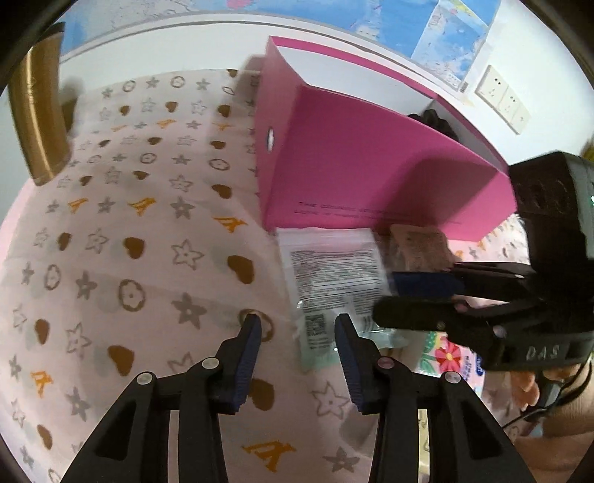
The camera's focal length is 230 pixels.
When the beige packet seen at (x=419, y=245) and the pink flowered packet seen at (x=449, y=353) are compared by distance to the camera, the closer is the pink flowered packet.
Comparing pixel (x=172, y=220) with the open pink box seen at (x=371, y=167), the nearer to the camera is the open pink box seen at (x=371, y=167).
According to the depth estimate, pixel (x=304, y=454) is 90 mm from the camera.
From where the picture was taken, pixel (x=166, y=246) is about 134 mm away.
